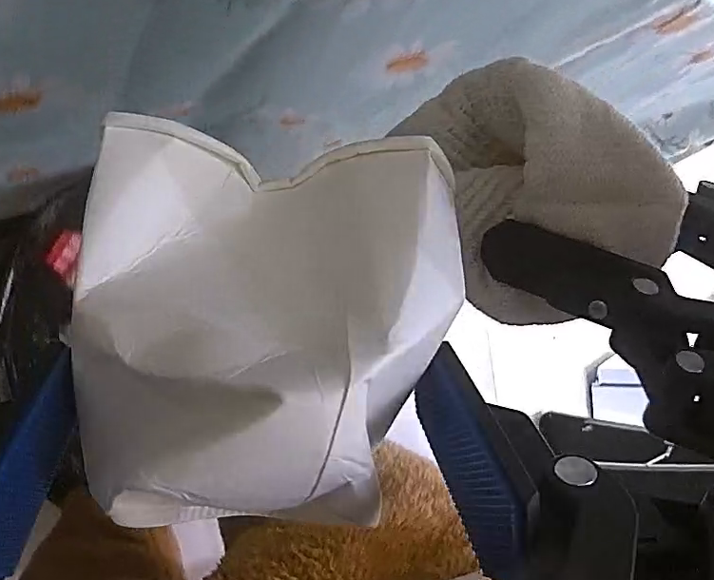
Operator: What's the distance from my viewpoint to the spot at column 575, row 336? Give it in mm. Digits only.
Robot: 1546
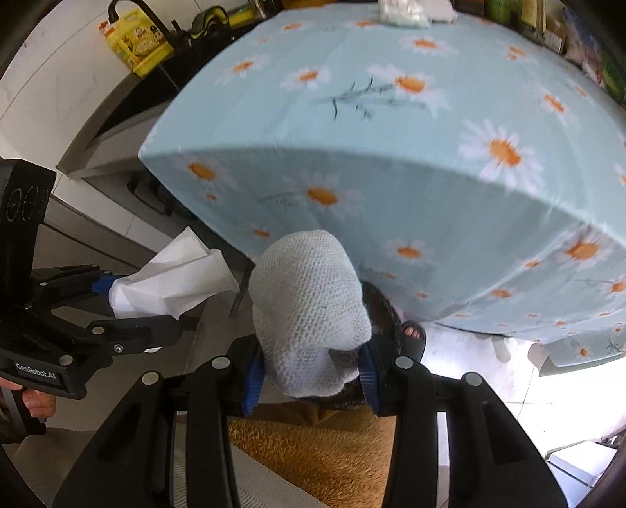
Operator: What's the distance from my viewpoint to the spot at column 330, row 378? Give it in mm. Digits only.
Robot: 93
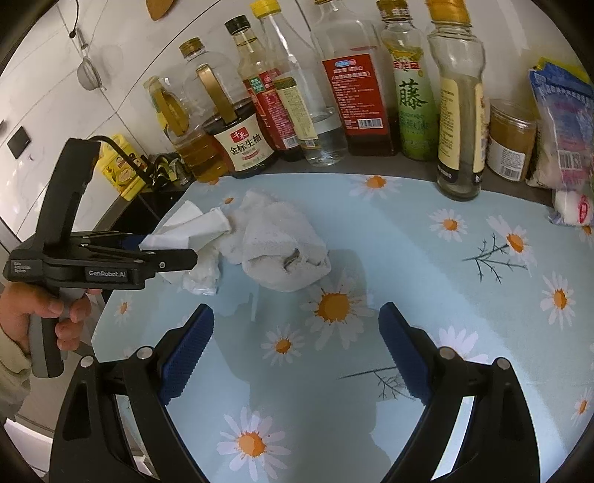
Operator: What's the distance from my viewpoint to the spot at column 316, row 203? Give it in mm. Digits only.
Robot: 266
